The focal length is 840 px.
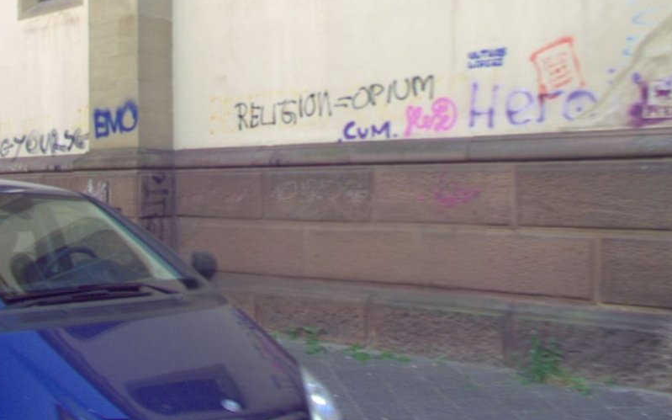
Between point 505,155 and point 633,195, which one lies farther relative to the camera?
point 505,155

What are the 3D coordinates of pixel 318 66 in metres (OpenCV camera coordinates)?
(-0.17, -1.27, 7.56)

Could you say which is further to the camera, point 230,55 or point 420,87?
point 230,55

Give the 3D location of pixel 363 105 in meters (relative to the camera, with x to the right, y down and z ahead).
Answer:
(0.23, -0.87, 7.27)

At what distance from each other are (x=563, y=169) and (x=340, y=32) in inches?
92.5

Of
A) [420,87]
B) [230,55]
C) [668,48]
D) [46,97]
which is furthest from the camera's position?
[46,97]

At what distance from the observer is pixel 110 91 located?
8501 mm

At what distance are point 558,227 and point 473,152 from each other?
848 mm

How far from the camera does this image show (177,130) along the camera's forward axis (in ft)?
28.2

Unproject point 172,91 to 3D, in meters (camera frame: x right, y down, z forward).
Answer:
(-1.71, -1.20, 8.60)

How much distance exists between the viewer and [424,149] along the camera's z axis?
6906 millimetres

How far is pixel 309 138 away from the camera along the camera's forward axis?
763 centimetres

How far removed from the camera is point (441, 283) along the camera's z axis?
265 inches

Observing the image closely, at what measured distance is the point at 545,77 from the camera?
6.38 metres

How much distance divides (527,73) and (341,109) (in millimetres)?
1689

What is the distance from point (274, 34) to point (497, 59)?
2.25 meters

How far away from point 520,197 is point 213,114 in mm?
3317

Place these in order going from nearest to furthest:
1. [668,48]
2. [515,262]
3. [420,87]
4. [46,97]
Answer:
[668,48] → [515,262] → [420,87] → [46,97]

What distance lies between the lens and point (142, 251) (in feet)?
12.9

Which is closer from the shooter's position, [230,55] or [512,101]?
[512,101]

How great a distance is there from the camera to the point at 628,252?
596 centimetres

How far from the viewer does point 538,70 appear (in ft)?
21.1

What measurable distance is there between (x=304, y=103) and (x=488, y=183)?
1983 millimetres
